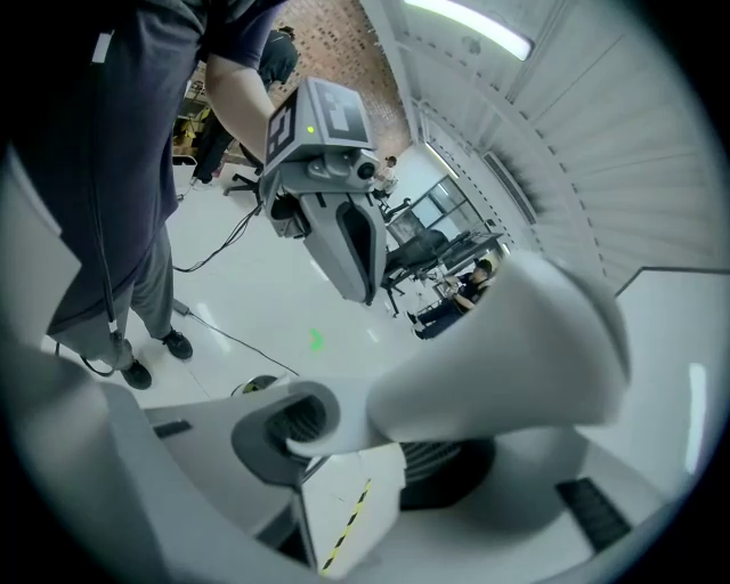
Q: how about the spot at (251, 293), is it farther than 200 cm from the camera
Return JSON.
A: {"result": false}
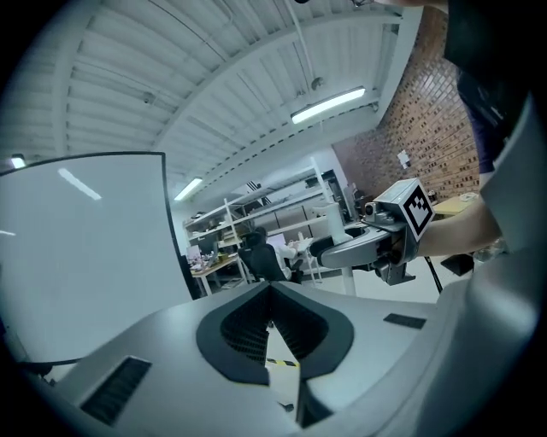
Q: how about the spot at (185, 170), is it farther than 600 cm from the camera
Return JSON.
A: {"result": false}
